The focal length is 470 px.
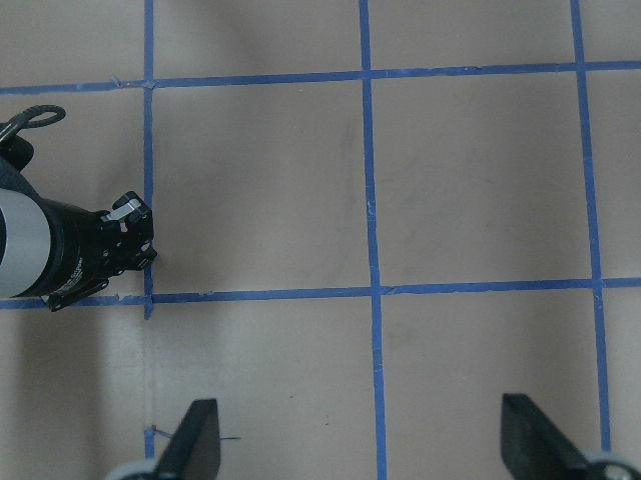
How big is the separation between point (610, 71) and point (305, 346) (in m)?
0.45

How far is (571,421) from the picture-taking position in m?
0.49

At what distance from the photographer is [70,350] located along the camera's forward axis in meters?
0.51

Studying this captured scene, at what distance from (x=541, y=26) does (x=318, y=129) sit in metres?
0.27

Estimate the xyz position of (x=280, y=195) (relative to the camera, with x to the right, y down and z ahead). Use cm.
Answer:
(-4.6, -4.9, 51.2)

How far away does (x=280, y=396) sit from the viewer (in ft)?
1.64

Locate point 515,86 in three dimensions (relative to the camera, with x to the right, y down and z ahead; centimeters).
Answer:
(21.3, -17.0, 51.5)

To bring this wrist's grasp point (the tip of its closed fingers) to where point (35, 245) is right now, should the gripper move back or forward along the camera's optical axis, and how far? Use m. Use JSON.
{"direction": "forward", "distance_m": 0.156}

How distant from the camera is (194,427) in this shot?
125 mm

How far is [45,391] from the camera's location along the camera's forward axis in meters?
0.50

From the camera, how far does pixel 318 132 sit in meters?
0.52

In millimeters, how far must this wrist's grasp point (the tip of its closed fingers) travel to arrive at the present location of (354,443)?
372

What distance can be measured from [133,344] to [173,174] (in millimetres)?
191

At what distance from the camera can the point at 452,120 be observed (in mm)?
514

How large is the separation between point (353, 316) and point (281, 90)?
26.2 cm

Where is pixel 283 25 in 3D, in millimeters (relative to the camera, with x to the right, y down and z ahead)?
(-43, -242, 523)

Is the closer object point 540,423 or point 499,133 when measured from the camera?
point 540,423

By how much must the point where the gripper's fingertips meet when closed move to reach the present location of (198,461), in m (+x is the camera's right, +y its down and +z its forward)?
(-0.044, 0.000, -0.038)

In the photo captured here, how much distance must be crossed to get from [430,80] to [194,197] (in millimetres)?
291

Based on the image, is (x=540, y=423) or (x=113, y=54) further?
(x=113, y=54)

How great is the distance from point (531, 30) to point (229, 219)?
396mm

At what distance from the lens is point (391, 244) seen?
19.96 inches

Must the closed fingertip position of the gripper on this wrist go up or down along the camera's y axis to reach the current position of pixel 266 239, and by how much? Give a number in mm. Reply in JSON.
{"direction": "up", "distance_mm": 58}

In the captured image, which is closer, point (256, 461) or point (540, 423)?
point (540, 423)

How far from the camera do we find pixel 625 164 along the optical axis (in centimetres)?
50.8
